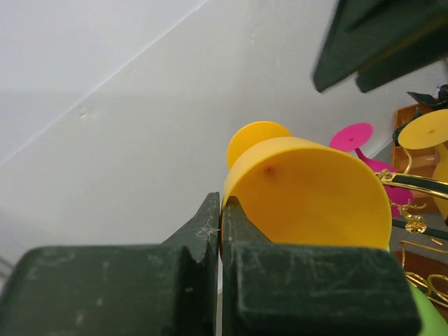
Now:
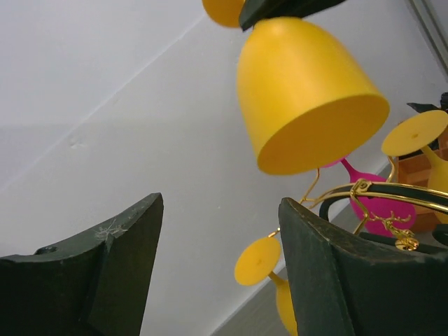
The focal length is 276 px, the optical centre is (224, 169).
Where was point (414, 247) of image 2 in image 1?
[422, 230]
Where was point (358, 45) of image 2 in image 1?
hidden
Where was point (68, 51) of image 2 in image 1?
[80, 14]
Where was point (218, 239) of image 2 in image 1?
hidden
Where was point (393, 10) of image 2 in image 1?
out of view
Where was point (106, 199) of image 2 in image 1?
[115, 171]
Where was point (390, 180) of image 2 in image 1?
[407, 171]
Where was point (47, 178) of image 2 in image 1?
[55, 147]
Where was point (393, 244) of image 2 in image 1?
[403, 227]
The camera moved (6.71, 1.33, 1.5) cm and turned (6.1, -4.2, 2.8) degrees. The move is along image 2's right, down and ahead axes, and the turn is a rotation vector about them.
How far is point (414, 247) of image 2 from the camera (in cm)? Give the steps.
Same point in image 1: (422, 230)
Lens distortion: small
With the camera's turn undone = (422, 230) rotated by (-6.1, 4.2, -2.8) degrees = (465, 255)
Disparity in x = 465 - 414 = 51 px
Pixels from centre = 465 - 224 = 241 px
Depth = (focal length * move right - pixels from centre * move ahead) / disparity = (276 * 6.71 - 241 * 1.5) / 51 = (1851.96 - 361.5) / 51 = 1490.46 / 51 = 29.2 cm
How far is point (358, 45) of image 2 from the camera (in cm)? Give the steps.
Same point in image 1: hidden, so can't triangulate
Estimated depth ≈ 68.0 cm
